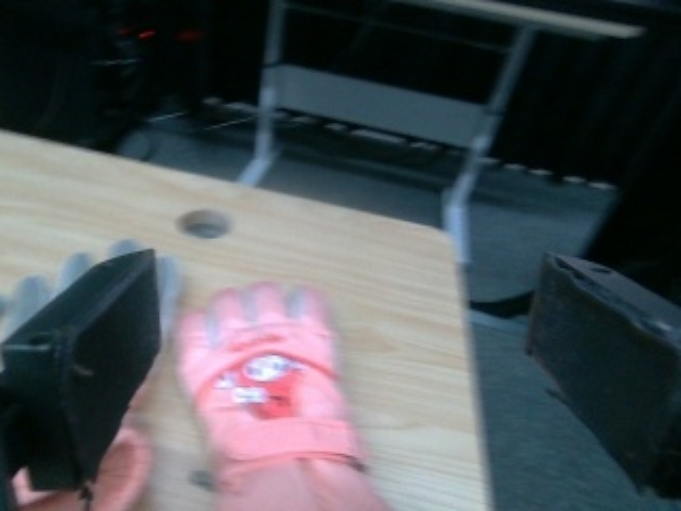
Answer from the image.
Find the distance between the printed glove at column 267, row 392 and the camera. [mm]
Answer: 258 millimetres
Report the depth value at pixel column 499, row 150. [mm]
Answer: 2101 millimetres
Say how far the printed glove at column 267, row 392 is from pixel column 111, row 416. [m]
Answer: 0.193 metres
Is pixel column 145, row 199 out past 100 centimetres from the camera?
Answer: No
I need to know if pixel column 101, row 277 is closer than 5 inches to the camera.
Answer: Yes
